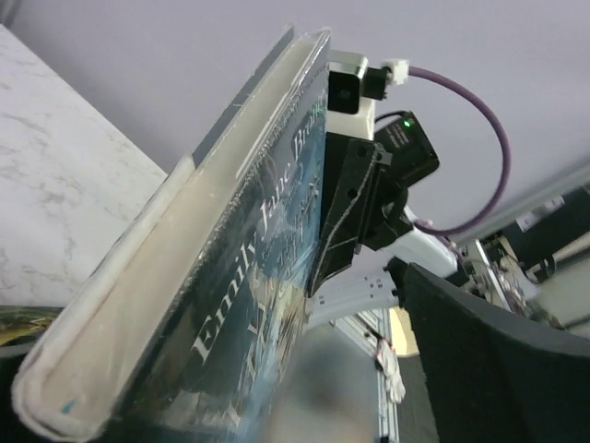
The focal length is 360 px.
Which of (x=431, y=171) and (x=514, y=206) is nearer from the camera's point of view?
(x=431, y=171)

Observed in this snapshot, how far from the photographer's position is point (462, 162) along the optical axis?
0.80 m

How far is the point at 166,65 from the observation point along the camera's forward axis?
0.75m

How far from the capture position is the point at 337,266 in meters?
0.28

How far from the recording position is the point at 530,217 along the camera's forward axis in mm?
929

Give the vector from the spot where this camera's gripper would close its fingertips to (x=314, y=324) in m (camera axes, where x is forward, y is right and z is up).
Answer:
(0.505, 0.028, -0.165)

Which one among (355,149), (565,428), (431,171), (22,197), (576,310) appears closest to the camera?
(565,428)

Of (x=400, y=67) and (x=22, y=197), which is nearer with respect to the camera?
(x=400, y=67)

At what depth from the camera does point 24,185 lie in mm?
570

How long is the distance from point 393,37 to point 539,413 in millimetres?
730

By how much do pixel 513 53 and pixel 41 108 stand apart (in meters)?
0.89

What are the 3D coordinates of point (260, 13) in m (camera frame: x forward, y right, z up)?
(0.675, -0.075, 0.394)

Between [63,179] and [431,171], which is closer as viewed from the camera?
[431,171]

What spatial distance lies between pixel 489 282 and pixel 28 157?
1094 millimetres

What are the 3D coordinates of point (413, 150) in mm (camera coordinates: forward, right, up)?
(342, 107, 68)

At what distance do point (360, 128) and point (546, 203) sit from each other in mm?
834

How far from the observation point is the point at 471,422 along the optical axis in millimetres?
89

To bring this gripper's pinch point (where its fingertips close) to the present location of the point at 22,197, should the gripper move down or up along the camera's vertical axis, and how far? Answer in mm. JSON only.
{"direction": "up", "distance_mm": 57}

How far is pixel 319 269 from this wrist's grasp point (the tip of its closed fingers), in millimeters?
110

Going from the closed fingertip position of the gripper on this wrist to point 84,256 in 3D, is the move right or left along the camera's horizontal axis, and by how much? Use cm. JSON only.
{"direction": "left", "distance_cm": 34.9}

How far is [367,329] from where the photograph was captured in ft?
3.77

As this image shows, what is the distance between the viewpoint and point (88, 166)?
2.235ft

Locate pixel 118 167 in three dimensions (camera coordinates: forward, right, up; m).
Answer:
(0.737, -0.374, 0.113)

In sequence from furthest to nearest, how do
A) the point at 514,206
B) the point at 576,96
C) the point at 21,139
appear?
the point at 514,206 > the point at 576,96 > the point at 21,139

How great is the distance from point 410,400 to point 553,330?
1.20m

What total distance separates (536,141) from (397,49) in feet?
1.17

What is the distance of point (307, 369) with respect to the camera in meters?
0.83
